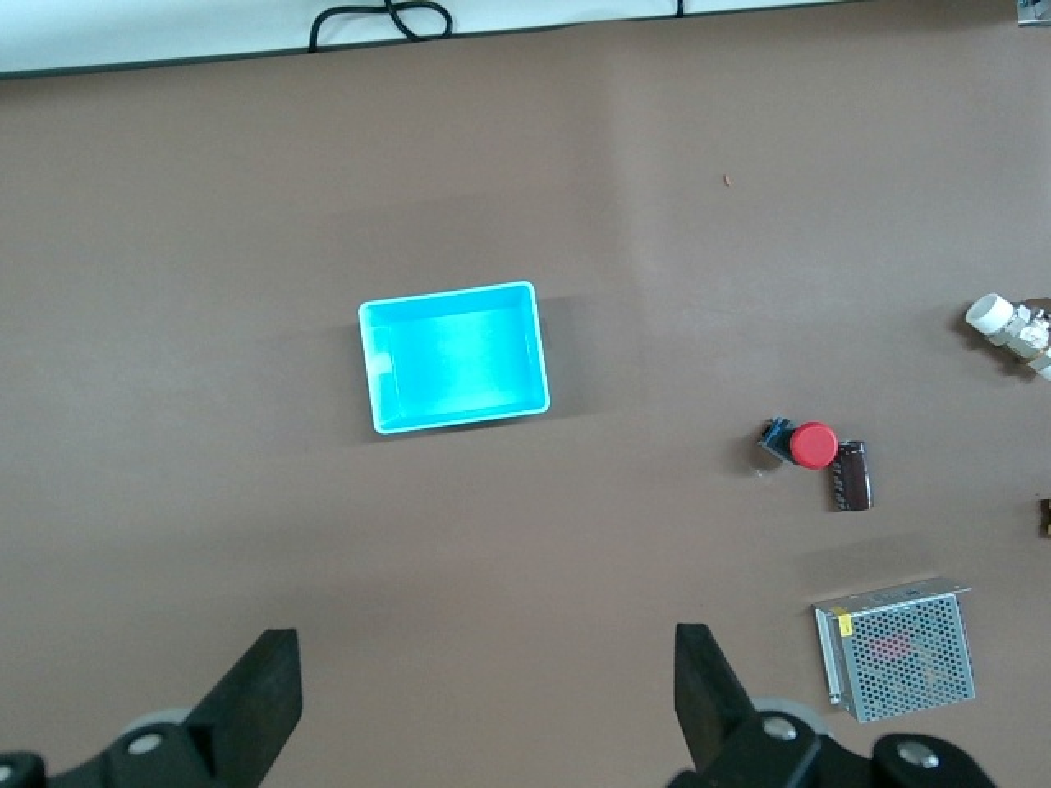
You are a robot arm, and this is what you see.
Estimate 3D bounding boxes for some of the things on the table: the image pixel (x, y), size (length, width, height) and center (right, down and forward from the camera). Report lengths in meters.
- blue plastic tray: [449, 358], [0.149, 0.113, 0.051], [-0.060, -0.030, 0.561] m

